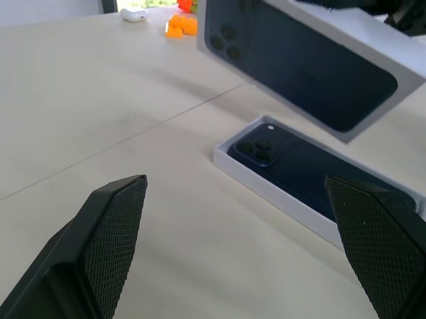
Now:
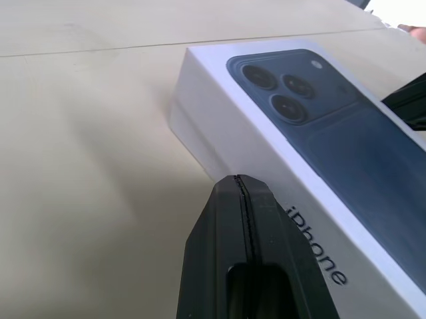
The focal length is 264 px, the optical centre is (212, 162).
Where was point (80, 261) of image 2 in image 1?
[206, 227]
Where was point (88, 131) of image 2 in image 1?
[179, 172]
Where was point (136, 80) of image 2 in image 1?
[187, 138]
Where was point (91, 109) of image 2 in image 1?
[175, 161]
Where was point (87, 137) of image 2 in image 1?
[181, 175]
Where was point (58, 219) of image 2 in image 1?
[188, 213]
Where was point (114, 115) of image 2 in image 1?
[186, 161]
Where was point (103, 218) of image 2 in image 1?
[206, 209]
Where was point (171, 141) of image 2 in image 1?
[219, 167]
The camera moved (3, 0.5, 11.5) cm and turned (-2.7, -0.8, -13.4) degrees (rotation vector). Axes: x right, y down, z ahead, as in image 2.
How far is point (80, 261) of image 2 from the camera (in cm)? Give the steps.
In image 1: (206, 227)
Lens distortion: small
With the camera's turn undone = (206, 227) rotated by (2.7, 0.8, 13.4) degrees = (196, 211)
Disparity in x = 196 - 80 = 116 px
Pixels from centre = 196 - 212 = -16 px
Depth = (focal length * move right - pixels from centre * move ahead) / disparity = (264 * 3 - (-16) * 11.5) / 116 = (792 - (-184)) / 116 = 976 / 116 = 8.4 cm
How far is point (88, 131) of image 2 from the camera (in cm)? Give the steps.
In image 1: (179, 172)
Lens distortion: small
With the camera's turn undone = (179, 172) rotated by (2.7, 0.8, 13.4) degrees = (183, 152)
Disparity in x = 183 - 88 = 95 px
Pixels from centre = 183 - 212 = -29 px
Depth = (focal length * move right - pixels from centre * move ahead) / disparity = (264 * 3 - (-29) * 11.5) / 95 = (792 - (-333.5)) / 95 = 1125.5 / 95 = 11.8 cm
